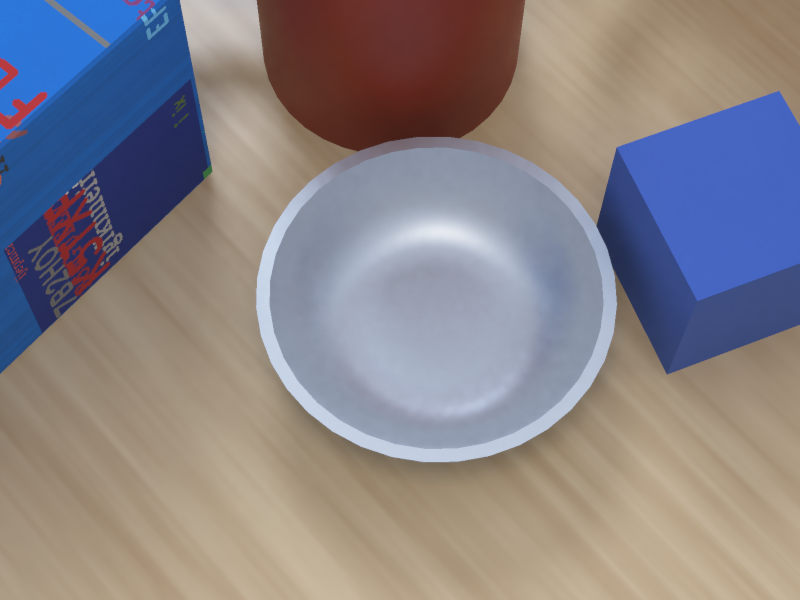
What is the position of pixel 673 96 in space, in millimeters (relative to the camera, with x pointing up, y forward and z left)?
(52, 415, -70)

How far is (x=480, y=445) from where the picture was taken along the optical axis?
0.35 m

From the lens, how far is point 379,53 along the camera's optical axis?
0.37 meters

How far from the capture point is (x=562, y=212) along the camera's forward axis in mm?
378

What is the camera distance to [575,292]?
0.38 m

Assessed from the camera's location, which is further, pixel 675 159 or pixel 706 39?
pixel 706 39

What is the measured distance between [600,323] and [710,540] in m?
0.06

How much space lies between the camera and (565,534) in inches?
14.38

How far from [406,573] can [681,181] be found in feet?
0.35

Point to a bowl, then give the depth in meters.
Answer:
[436,299], 0.386 meters

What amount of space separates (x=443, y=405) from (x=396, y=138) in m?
0.07

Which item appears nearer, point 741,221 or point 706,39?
point 741,221

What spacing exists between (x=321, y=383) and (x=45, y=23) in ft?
0.33

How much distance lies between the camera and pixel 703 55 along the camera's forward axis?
421mm

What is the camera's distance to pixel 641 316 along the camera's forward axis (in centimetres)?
38.6

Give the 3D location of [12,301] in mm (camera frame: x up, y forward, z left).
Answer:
(0, 362, 87)

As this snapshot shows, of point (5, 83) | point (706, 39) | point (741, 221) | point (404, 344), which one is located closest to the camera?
point (5, 83)

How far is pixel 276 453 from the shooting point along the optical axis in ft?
1.22
